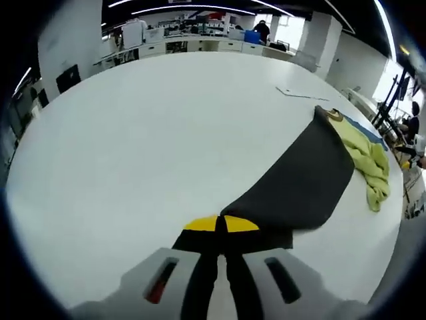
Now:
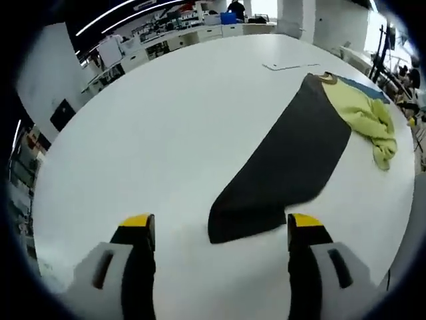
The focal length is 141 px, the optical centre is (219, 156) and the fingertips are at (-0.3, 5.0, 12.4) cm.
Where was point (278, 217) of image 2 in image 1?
[284, 240]
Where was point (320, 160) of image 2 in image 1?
[326, 190]
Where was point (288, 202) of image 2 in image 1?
[295, 227]
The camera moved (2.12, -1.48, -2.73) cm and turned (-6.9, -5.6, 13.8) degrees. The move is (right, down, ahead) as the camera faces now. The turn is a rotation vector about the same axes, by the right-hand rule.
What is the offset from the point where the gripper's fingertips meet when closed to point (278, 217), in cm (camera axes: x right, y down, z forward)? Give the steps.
Same point in image 1: (284, 240)
Lens distortion: too large to triangulate
Depth: about 14.2 cm
Right of the camera: about 6.8 cm
Down from the camera: about 7.1 cm
Offset = (right, down, depth) - fingertips = (6.8, 7.1, 14.2) - (-0.3, 5.0, 12.4) = (7.1, 2.1, 1.8) cm
Between the fingers? no
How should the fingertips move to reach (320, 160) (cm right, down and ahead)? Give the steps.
Same point in image 1: (326, 190)
Lens distortion: too large to triangulate
Depth: about 17.1 cm
Right of the camera: about 15.0 cm
Down from the camera: about 0.6 cm
Offset = (right, down, depth) - fingertips = (15.0, 0.6, 17.1) - (-0.3, 5.0, 12.4) = (15.3, -4.4, 4.7) cm
Between the fingers? no
